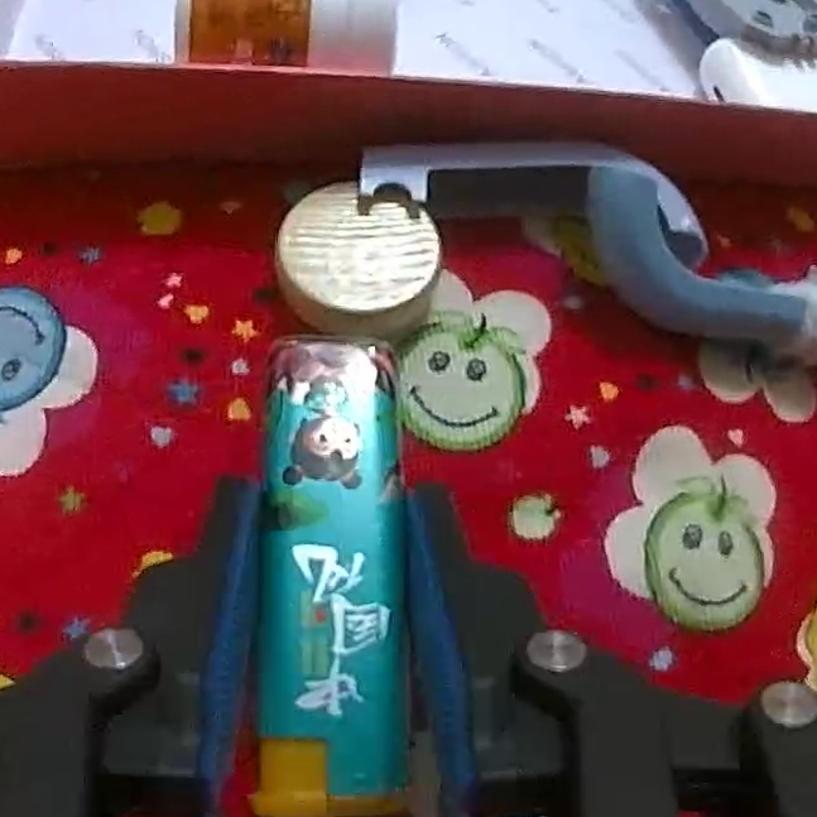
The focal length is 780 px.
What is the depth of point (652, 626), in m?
0.118
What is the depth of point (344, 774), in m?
0.093
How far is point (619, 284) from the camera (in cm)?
14.4
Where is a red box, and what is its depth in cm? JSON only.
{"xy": [432, 105], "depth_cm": 14.7}
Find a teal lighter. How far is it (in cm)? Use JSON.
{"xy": [333, 585], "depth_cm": 10.7}
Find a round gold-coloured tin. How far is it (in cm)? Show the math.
Position in the image: (363, 269)
Edge pixels: (274, 239), (435, 286)
Size in the image = sqrt((435 - 274)**2 + (286 - 239)**2) = 168 px
True size ~ 3.1 cm
Distance from the camera = focal length * true size / size in the image = 780 * 3.1 / 168 = 14.4 cm
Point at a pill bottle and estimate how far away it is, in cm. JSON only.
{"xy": [287, 10], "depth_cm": 14.1}
